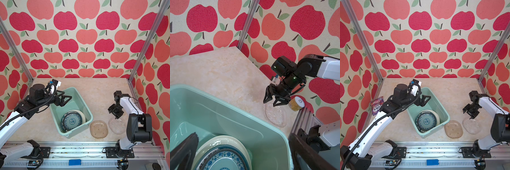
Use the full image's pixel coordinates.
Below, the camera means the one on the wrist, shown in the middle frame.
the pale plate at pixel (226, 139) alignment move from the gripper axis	2 inches left and 10 inches down
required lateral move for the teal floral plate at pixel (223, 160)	left
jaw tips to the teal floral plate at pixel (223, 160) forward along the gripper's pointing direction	4 inches
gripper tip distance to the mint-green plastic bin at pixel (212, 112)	9 inches
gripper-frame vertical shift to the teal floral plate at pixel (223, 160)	10 inches down
